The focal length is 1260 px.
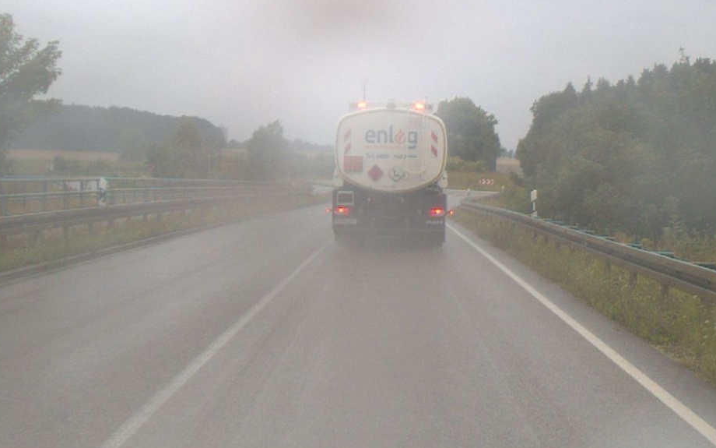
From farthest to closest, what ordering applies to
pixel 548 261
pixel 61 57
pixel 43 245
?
1. pixel 61 57
2. pixel 548 261
3. pixel 43 245

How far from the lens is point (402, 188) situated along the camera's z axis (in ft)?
86.2

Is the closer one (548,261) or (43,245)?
(43,245)

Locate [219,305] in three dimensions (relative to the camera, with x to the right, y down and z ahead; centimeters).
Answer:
(-162, 91, 1503)

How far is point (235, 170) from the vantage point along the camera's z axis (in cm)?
2626

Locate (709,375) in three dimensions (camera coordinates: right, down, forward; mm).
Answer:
(2694, 1107, 9560)

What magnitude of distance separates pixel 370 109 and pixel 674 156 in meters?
11.7

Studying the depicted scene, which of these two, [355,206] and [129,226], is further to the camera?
[129,226]

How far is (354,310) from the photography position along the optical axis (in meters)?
26.4

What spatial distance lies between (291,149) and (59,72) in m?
15.3

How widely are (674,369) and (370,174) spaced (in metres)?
16.4

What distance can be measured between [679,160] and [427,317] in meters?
10.4

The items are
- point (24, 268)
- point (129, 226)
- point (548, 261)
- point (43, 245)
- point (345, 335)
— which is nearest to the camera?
point (24, 268)

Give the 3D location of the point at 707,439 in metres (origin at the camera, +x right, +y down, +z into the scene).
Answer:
(2.07, 1.22, 7.41)

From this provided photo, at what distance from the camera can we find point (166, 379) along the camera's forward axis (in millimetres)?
9529

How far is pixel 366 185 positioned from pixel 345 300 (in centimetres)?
234

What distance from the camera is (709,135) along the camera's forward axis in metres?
32.6

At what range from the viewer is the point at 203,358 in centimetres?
1056

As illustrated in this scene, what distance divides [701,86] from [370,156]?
11.0 metres

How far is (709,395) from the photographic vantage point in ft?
29.0

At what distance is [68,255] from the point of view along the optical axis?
2207 cm

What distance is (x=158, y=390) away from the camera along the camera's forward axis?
29.6 ft

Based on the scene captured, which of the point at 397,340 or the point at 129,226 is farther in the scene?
the point at 129,226
